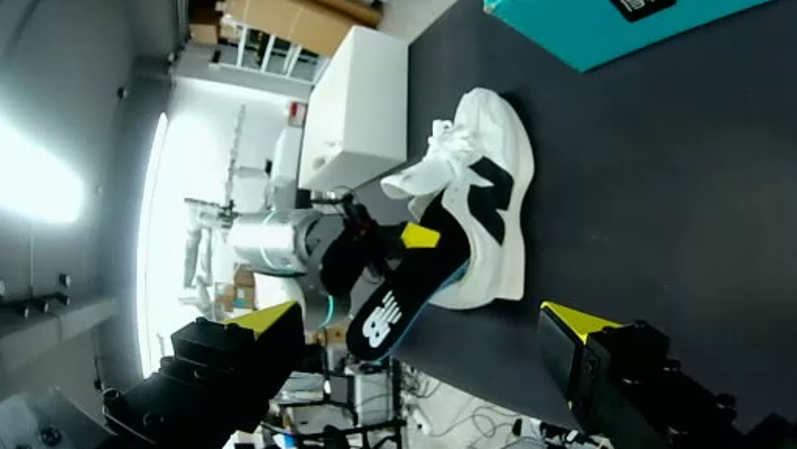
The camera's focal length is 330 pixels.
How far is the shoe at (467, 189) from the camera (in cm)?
42.5
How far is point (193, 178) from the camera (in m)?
3.872
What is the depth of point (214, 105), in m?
4.171
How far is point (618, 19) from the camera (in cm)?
23.8
